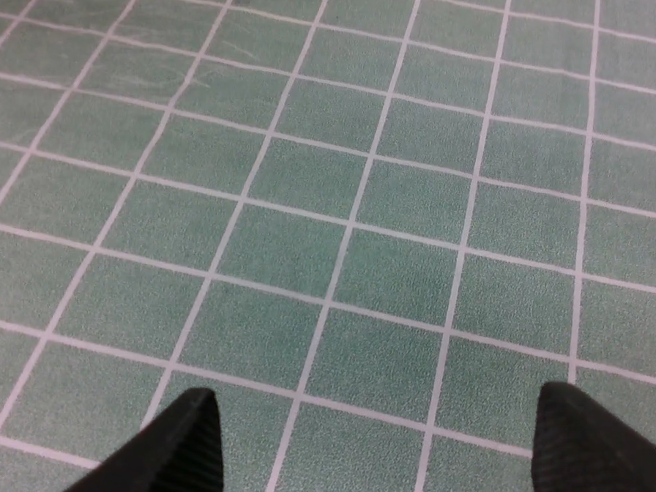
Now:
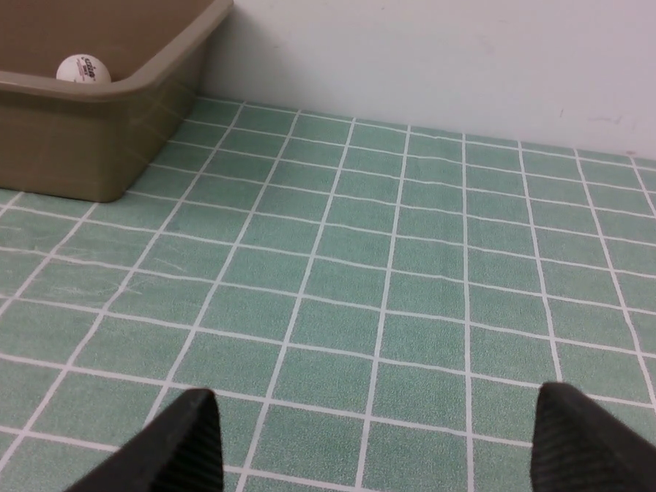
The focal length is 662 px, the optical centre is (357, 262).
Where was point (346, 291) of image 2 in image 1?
[445, 89]
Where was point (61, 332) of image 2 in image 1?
[125, 133]
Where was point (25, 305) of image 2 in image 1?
[85, 99]
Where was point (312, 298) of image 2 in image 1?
[405, 97]
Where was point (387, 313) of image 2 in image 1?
[492, 119]
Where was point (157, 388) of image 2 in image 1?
[231, 205]
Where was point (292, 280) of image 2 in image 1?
[381, 72]
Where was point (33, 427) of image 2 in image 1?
[103, 243]
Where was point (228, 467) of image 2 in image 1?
[308, 298]
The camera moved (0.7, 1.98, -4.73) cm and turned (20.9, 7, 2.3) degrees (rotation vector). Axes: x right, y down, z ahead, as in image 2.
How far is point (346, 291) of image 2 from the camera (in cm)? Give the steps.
In image 1: (445, 89)
Lens distortion: small
Corrected for the turn = (445, 89) rotated by (-20.9, -7, -2.3) degrees = (360, 334)
Disparity in y = 334 - 291 = 43 px
Pixels from centre = 334 - 262 = 72 px
Depth = (focal length * move down - pixels from centre * move ahead) / disparity = (662 * 1.98 - 72 * (-4.73)) / 43 = (1310.76 - (-340.56)) / 43 = 1651.32 / 43 = 38.4 cm
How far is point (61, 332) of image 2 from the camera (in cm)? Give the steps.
In image 1: (125, 133)
Lens distortion: small
Corrected for the turn = (125, 133) rotated by (-20.9, -7, -2.3) degrees = (29, 389)
Disparity in y = 389 - 332 = 57 px
Pixels from centre = 389 - 262 = 127 px
Depth = (focal length * move down - pixels from centre * move ahead) / disparity = (662 * 1.98 - 127 * (-4.73)) / 57 = (1310.76 - (-600.71)) / 57 = 1911.47 / 57 = 33.5 cm
